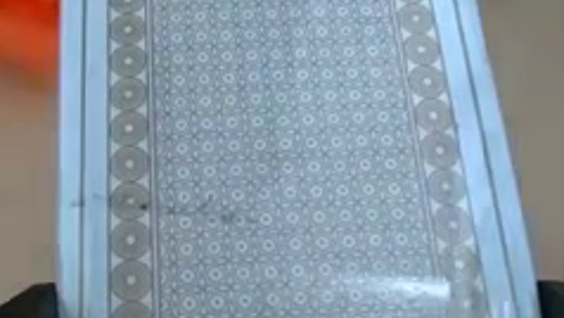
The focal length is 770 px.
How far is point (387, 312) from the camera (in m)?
0.099
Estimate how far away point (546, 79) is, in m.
0.251
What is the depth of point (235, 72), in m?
0.113
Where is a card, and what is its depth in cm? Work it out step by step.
Location: (299, 312)
Edge pixels: (62, 181), (509, 165)
Apparent span = sqrt((509 - 62)^2 + (181 - 165)^2) = 447 px
Real span ≈ 6.3 cm
Depth = focal length * real span / apparent span = 770 * 6.3 / 447 = 10.9 cm
